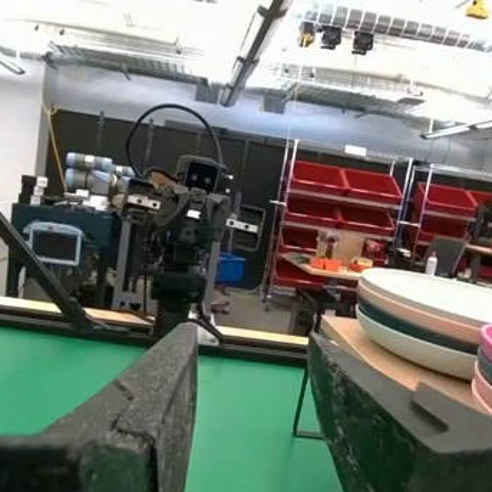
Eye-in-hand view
> Suppose you drive the end effector forward by 30 centimeters. Would you still come up short of the white plate at pixel (439, 359)? (Y/N)
N
> What translation, sideways and vertical only, points the jaws at the white plate at pixel (439, 359) in cm?
right by 16.8, then down by 13.7
